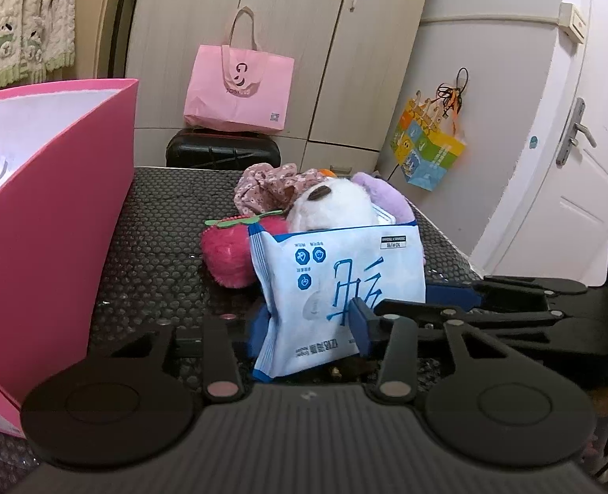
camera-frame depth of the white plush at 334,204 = 189 millimeters
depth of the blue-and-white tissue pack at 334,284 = 149 millimeters
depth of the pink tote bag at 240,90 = 777 millimeters
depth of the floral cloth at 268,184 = 236 millimeters
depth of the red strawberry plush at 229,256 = 177 millimeters
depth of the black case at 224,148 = 794 millimeters
